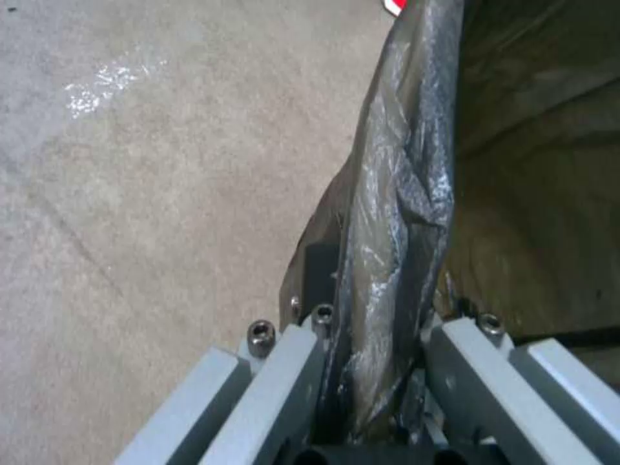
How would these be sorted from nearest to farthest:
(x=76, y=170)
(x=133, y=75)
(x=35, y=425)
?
(x=35, y=425), (x=76, y=170), (x=133, y=75)

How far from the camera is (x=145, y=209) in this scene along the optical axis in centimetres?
41.8

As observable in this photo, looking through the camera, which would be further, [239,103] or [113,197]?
[239,103]

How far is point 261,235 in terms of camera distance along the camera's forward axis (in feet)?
1.530

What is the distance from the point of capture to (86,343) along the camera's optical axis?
342 mm

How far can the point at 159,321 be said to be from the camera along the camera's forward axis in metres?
0.376

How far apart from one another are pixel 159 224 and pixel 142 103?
0.525ft

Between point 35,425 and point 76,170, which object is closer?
point 35,425

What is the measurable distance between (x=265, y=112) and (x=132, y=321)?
328mm

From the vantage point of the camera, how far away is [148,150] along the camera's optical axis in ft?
1.474

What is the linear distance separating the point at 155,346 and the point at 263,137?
0.968 feet

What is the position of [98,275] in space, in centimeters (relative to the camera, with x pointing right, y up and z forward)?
(-25.0, -3.5, 37.0)

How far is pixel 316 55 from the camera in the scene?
0.658 m

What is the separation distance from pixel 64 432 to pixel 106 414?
0.118ft

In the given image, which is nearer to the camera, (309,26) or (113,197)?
(113,197)

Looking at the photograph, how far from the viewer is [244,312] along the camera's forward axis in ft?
1.366

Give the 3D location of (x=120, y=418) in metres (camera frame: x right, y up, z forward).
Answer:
(-0.198, -0.143, 0.328)

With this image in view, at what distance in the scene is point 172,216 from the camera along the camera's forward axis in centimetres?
42.7

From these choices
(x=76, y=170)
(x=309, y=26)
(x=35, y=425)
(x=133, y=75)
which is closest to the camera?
(x=35, y=425)

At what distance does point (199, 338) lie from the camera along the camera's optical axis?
15.06 inches

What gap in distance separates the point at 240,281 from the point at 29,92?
34.2 cm

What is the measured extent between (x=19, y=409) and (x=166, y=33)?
455 mm

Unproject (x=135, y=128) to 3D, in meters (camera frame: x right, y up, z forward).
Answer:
(-0.252, 0.118, 0.455)
